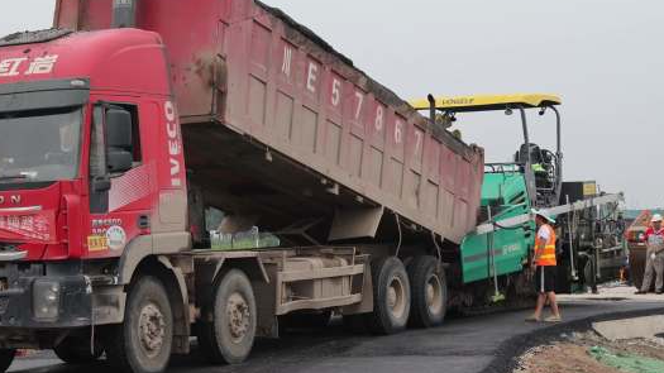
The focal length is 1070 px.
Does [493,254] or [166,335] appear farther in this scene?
[493,254]

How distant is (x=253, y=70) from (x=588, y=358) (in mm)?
4906

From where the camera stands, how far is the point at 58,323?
26.6ft

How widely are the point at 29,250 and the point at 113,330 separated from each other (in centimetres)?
105

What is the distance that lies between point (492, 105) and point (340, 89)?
4.82 m

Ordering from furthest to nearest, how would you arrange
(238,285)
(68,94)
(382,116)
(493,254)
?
(493,254) → (382,116) → (238,285) → (68,94)

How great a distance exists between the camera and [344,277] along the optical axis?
1213 cm

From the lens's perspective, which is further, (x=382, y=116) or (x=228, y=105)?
(x=382, y=116)

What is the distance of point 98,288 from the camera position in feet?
27.8

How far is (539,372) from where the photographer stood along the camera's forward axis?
392 inches

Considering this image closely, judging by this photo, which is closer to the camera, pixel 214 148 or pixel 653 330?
pixel 214 148

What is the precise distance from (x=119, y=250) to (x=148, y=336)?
89 cm

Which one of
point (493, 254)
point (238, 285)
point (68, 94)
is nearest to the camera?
point (68, 94)

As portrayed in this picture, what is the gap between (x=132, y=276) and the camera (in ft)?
28.8

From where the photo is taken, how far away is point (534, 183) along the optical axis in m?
15.6

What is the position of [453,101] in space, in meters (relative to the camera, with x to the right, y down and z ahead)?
(1.82, -1.27, 15.95)

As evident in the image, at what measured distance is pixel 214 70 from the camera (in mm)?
9473

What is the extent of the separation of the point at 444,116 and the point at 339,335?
14.0ft

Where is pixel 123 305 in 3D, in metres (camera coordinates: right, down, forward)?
(-1.66, 0.95, 8.57)

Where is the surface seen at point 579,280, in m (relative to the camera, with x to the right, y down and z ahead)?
(3.92, 1.48, 16.81)

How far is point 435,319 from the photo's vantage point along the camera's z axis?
13686mm

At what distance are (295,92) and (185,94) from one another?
1534 millimetres

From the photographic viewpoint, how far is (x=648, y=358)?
13.4 m
